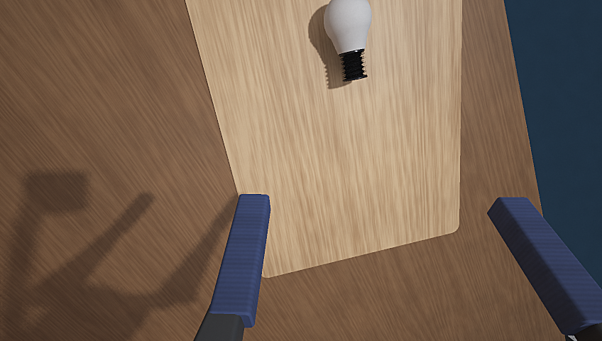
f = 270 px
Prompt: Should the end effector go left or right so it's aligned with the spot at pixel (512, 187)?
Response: right

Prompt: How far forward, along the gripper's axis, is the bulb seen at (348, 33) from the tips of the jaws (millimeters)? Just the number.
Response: 197

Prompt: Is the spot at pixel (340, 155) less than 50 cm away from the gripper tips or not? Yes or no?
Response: yes

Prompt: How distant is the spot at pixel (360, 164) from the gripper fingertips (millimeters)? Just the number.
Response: 229

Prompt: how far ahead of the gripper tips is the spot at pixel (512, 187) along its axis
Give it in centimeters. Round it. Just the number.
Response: 20

